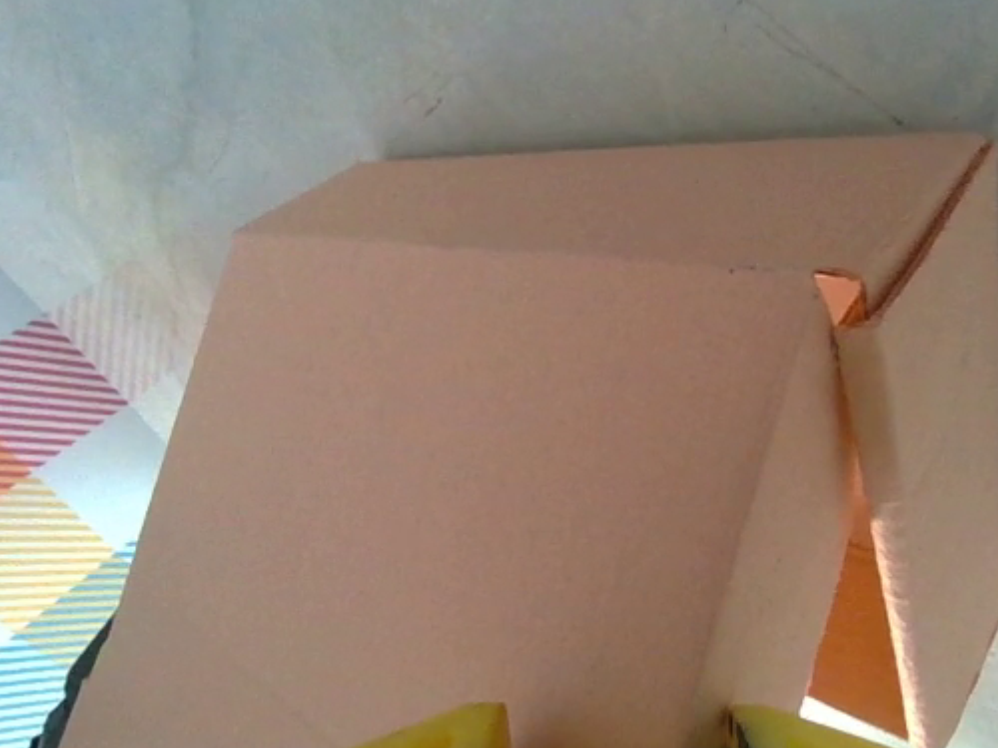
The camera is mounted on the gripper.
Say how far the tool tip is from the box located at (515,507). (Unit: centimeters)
The straight-line distance between the gripper tips and the box located at (515,507) is 3.4 centimeters.

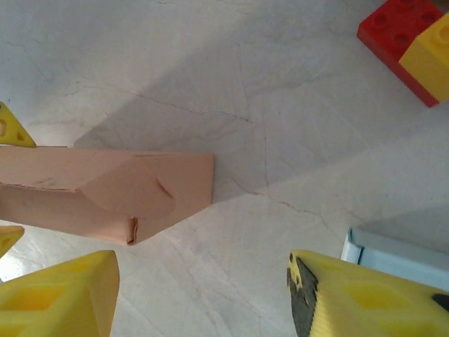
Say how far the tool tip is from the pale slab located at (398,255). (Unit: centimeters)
The straight-line distance between the gripper tips and the pale slab located at (398,255) is 12.0 centimeters.

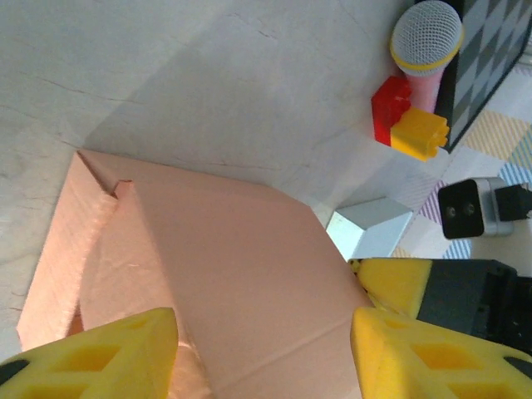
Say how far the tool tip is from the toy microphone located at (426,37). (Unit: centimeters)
The straight-line distance between the gripper tips and the toy microphone located at (426,37) is 24.8 centimeters.

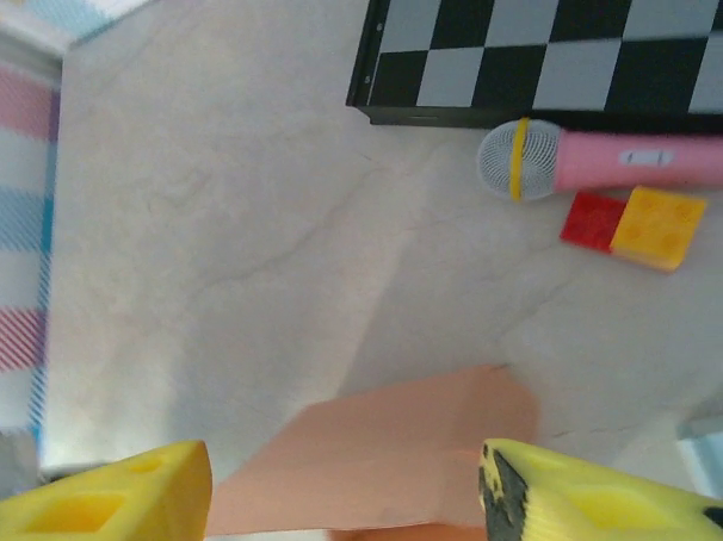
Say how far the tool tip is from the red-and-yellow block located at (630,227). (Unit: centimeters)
The straight-line distance between the gripper tips and the red-and-yellow block located at (630,227) is 21.7 centimeters.

